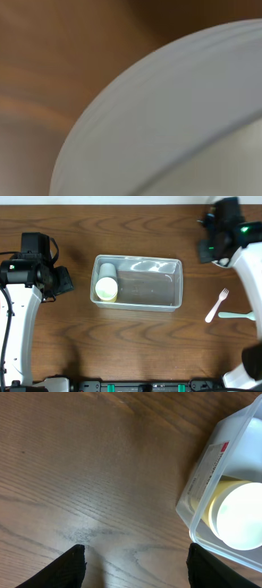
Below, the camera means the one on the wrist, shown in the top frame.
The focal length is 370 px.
Estimate the camera's range to the surface at [210, 16].
1: 33.5 centimetres 2: 19.3 centimetres
Answer:
1
What distance is there between the surface at [59, 111] and the surface at [54, 138]?
Answer:
2.3 centimetres
Give me the depth of the surface at [59, 111].
1: 14.5 centimetres 2: 20.8 centimetres 3: 29.9 centimetres
Answer:
3
How far away from the viewer does the surface at [155, 36] sit?
1: 16.2 centimetres 2: 32.2 centimetres 3: 8.2 centimetres 4: 4.1 centimetres
Answer:
2
how far the surface at [132, 31] from the surface at [155, 36]
Answer:
2.1 centimetres
Find out if the surface at [123, 33] is farther than 19 centimetres from the camera
1: Yes 2: No
Answer:
1
how far is the surface at [86, 26] from the surface at [210, 16] in real life
1: 10.5 centimetres 2: 16.3 centimetres
Answer:
1
